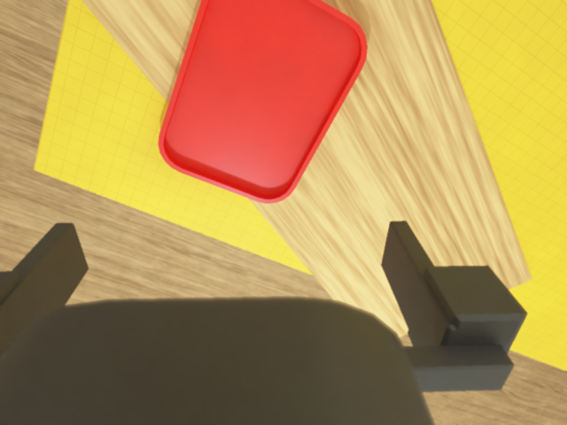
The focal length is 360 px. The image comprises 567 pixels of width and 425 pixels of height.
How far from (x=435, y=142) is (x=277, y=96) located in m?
0.176

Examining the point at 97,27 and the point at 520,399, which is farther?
the point at 520,399

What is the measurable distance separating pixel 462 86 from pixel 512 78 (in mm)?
49

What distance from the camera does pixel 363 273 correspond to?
48.0cm

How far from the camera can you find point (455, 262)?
47.9 cm

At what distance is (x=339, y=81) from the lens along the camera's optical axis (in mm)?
341

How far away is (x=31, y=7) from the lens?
0.971 m

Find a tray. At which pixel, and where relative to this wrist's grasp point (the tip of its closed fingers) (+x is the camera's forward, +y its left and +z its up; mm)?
(260, 92), offset (228, 7, 124)

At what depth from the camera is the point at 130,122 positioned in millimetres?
355

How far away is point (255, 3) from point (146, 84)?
0.124 m

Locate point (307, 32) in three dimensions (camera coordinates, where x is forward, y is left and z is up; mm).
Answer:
(317, -21, 159)

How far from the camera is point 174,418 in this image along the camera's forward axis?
40mm

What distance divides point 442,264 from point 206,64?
0.380 meters

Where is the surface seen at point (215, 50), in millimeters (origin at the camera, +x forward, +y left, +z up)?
(320, 60, 144)

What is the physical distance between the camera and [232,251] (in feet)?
4.783

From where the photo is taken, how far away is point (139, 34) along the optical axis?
313 millimetres

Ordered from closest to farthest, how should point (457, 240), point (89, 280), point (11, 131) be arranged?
point (457, 240)
point (11, 131)
point (89, 280)

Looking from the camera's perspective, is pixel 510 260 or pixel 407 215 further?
pixel 510 260
